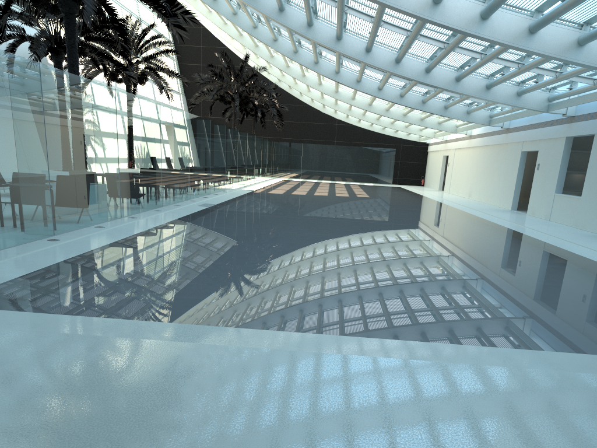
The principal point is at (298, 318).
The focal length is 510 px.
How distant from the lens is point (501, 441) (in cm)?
289

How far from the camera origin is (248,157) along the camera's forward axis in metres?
27.4

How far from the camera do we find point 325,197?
2213 cm

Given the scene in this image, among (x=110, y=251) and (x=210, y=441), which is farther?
(x=110, y=251)

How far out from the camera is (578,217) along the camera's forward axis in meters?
14.9

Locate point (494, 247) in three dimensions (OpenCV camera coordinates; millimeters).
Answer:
(4048, -1469, 10520)

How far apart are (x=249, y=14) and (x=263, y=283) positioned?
16845mm

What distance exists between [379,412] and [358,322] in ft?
6.43

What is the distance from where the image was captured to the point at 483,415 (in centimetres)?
319

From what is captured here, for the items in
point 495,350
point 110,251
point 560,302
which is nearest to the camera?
point 495,350

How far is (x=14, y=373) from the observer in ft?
11.1

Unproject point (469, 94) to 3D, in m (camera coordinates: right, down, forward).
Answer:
(5.24, -6.86, 15.58)

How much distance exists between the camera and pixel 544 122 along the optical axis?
17691 millimetres

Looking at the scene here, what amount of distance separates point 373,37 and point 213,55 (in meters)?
29.0

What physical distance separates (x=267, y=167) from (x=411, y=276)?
30721 mm

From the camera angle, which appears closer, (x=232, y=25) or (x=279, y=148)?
(x=232, y=25)

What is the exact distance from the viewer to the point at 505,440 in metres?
2.91

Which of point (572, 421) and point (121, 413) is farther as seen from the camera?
point (572, 421)

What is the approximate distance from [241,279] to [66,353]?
3.02 meters

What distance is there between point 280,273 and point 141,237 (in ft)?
11.5

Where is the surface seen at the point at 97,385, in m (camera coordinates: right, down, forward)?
(-1.30, 0.43, 3.28)

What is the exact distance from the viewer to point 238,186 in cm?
2509

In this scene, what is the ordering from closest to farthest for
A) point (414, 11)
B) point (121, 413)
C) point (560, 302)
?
point (121, 413) < point (560, 302) < point (414, 11)
